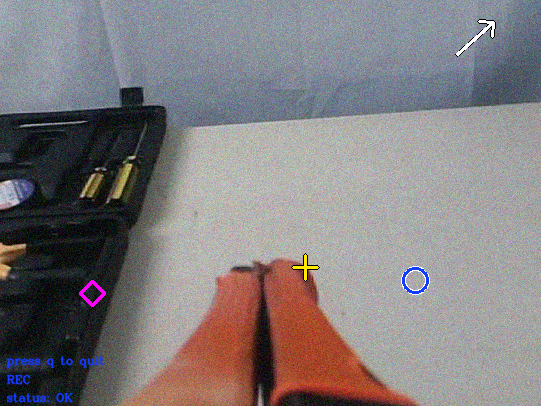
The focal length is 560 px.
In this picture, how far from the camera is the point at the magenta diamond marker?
0.425 m
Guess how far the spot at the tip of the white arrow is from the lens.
0.679 m
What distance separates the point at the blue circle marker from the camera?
0.459 m
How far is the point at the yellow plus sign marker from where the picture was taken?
0.478 m
